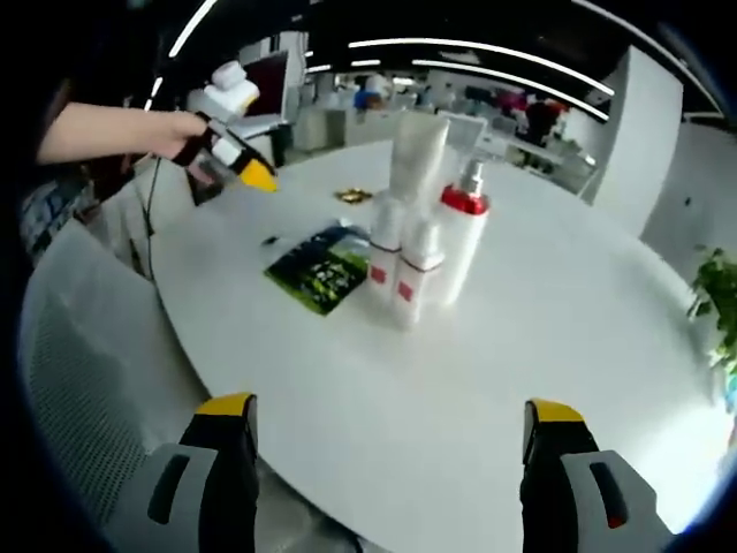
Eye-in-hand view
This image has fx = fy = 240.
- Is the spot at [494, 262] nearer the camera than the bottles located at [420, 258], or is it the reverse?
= bottles located at [420, 258]
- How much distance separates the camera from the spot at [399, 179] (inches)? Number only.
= 7.7
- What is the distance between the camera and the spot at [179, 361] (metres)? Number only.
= 0.184
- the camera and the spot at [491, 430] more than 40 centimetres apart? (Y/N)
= N.
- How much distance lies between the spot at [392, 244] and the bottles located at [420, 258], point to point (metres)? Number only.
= 0.028
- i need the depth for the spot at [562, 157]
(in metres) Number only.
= 2.180
